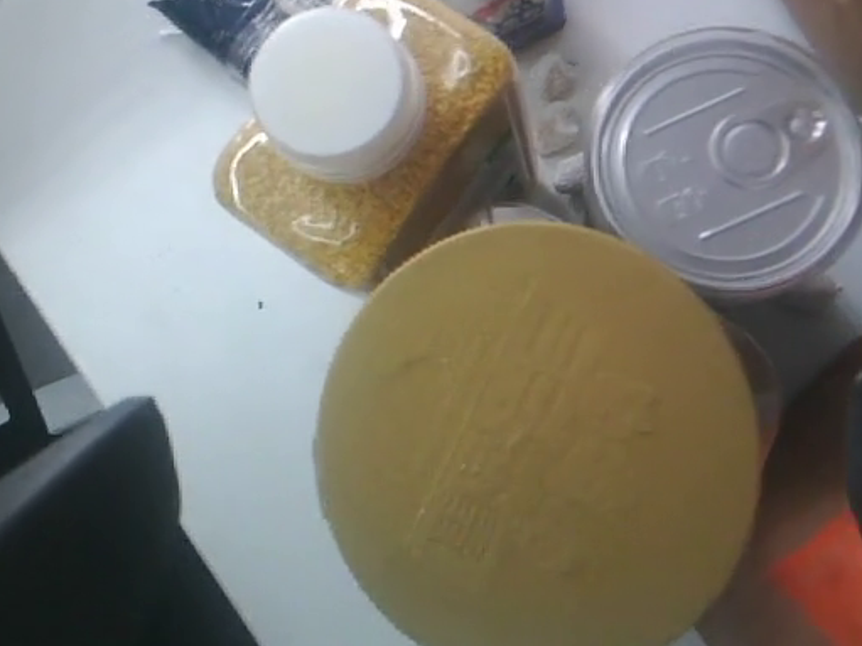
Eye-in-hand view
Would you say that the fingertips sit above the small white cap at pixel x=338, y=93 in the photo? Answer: no
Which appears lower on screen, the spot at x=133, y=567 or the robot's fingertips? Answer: the spot at x=133, y=567
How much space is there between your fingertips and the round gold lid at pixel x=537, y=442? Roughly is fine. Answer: approx. 2 inches
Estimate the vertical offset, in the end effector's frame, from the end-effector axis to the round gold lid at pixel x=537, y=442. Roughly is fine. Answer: down by 1 inch
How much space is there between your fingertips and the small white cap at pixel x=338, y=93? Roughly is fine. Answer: approx. 4 inches
